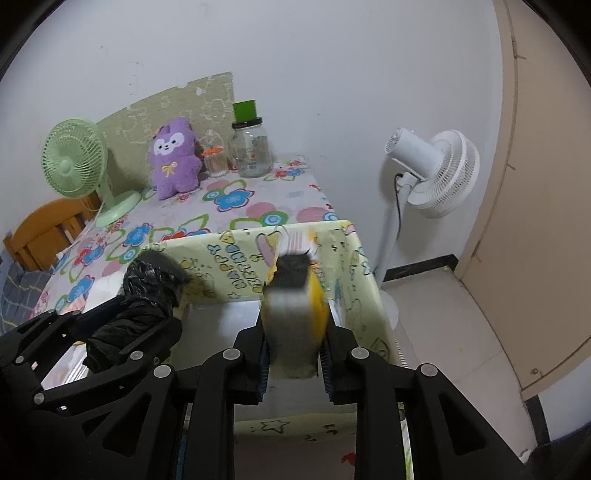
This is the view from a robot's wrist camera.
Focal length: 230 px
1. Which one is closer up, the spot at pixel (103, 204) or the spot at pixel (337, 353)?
The spot at pixel (337, 353).
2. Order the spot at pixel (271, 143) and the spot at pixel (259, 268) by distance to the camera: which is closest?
The spot at pixel (259, 268).
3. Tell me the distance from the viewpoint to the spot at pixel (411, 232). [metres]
0.919 metres.
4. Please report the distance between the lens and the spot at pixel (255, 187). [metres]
0.475 metres.
